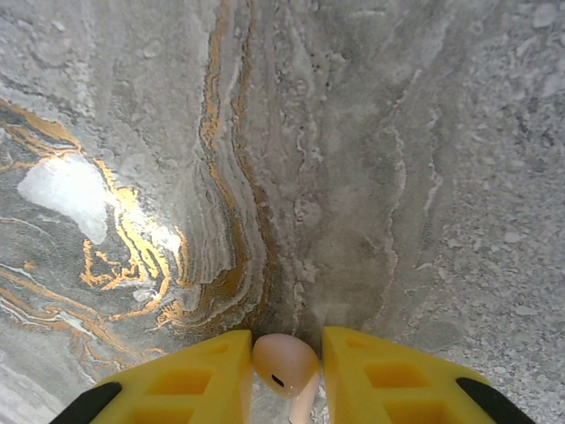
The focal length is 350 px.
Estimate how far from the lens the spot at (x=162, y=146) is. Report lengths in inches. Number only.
2.9

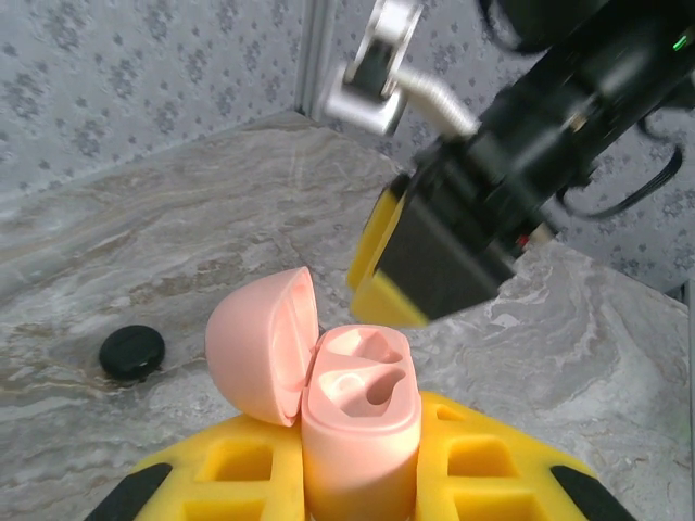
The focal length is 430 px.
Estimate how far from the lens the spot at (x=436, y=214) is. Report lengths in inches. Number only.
7.2

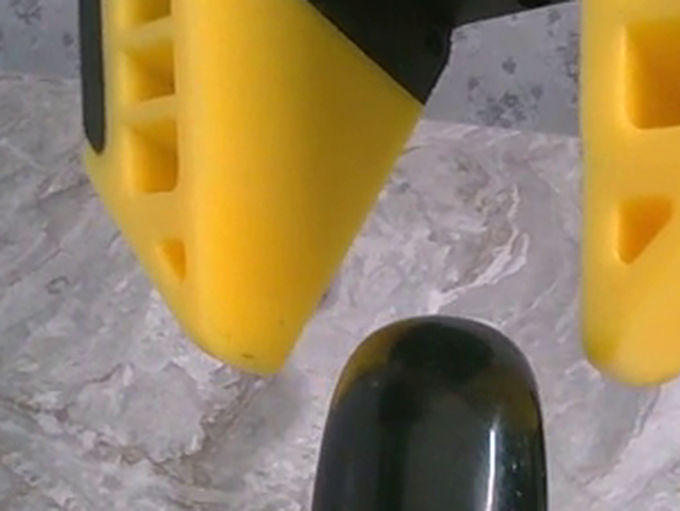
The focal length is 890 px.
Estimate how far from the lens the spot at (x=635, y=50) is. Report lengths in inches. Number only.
3.2

